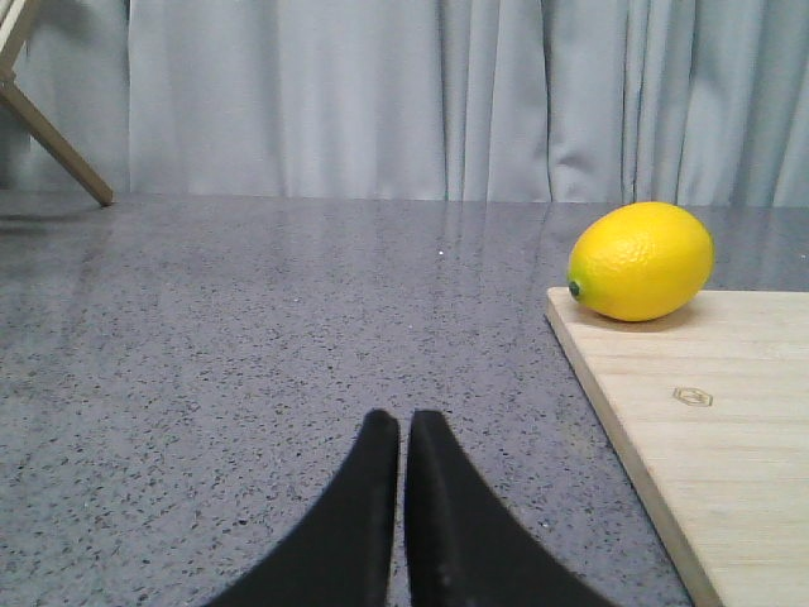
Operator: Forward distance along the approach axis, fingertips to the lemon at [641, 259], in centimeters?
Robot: 21.9
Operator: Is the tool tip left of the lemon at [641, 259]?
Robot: yes
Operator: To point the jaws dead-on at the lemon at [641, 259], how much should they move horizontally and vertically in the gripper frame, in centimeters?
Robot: 13.0 to the right; 3.7 down
